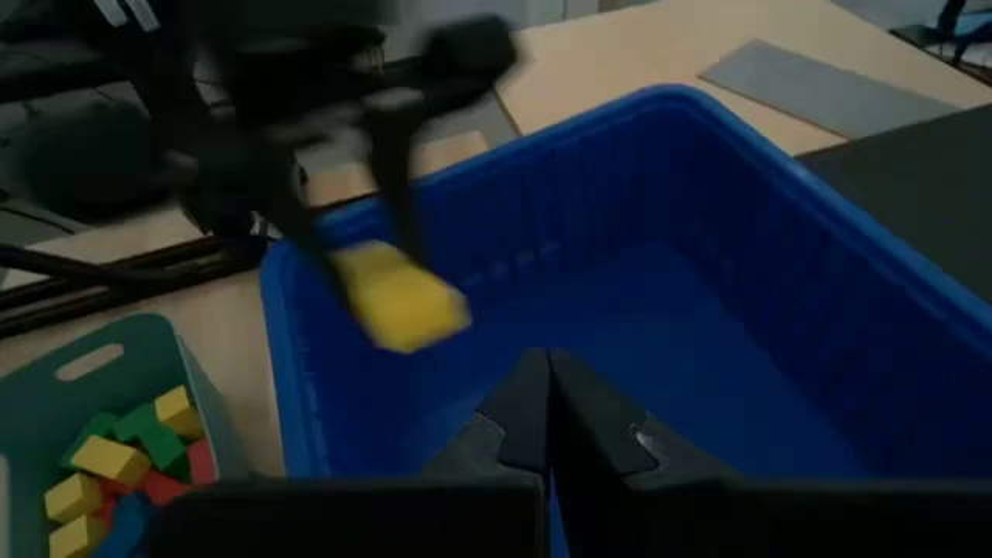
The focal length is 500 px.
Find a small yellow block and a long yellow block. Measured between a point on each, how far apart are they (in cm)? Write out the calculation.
Small yellow block: at (73, 498), depth ~ 45.6 cm
Long yellow block: at (81, 529), depth ~ 44.1 cm
Difference across the image ~ 2.9 cm
Depth difference = 45.6 - 44.1 = 1.5 cm
Straight-line distance = sqrt(difference across the image**2 + depth difference**2) = sqrt(2.9**2 + 1.5**2) = 3.3 cm
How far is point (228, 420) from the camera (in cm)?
52.4
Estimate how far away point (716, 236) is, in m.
0.510
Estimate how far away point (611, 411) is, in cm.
7.4
